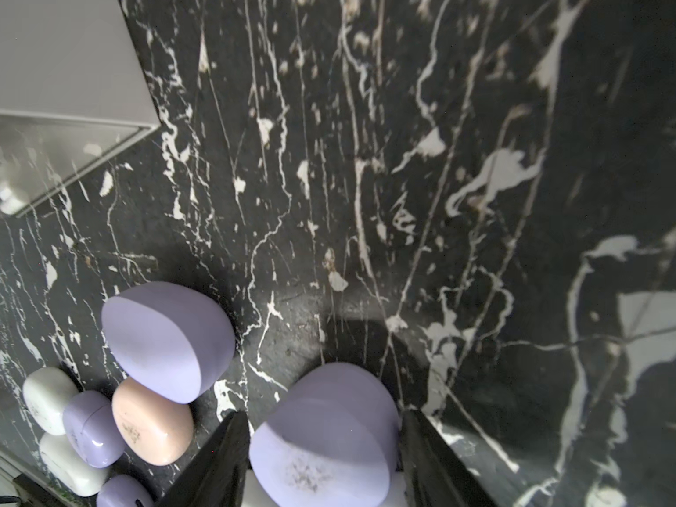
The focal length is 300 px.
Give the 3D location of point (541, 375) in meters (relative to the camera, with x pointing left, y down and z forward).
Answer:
(-0.058, 0.032, 0.086)

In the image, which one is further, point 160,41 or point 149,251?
point 149,251

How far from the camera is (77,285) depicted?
17.5 cm

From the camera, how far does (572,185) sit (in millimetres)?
72

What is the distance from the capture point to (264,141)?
10.0 centimetres

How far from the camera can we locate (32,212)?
0.573ft

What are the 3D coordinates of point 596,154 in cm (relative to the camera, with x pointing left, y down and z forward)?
(-5.8, -2.1, 6.9)

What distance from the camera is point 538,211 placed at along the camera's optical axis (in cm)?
7.6

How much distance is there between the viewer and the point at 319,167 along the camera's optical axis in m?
0.095

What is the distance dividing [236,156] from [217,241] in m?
0.034

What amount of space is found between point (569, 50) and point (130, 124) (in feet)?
0.434

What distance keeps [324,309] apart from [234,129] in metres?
0.069

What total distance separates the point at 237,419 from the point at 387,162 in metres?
0.084

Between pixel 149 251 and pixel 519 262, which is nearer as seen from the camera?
pixel 519 262

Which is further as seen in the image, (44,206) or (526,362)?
(44,206)

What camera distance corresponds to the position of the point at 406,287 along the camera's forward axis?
9.4 cm

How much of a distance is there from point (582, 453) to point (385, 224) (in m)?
0.083

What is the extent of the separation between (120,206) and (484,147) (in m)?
0.156

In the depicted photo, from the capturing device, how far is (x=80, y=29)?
9.5cm

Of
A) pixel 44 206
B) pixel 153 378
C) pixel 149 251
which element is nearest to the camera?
pixel 153 378

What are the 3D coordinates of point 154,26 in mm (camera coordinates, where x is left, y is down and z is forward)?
(67, -77, 105)

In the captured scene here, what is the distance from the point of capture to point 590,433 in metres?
0.085

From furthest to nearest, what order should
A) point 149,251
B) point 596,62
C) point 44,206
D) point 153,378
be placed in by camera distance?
1. point 44,206
2. point 149,251
3. point 153,378
4. point 596,62
